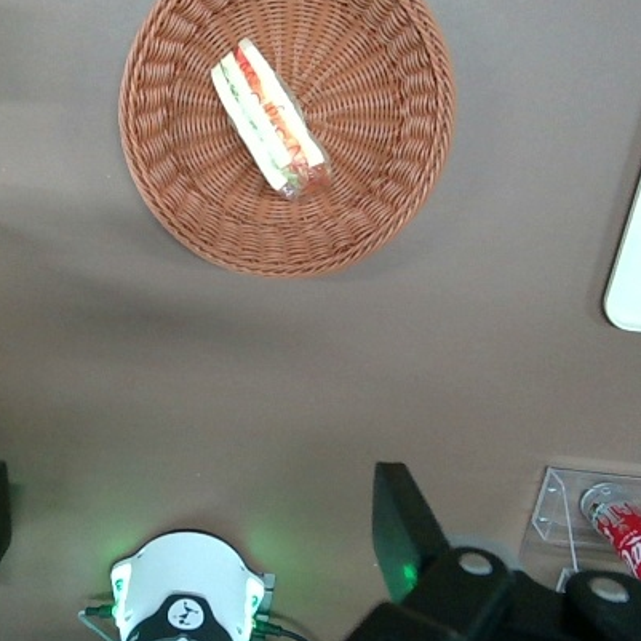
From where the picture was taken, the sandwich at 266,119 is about 50.7 centimeters away.
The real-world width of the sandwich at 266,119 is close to 5.1 centimeters.
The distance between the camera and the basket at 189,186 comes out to 60.2 centimeters.
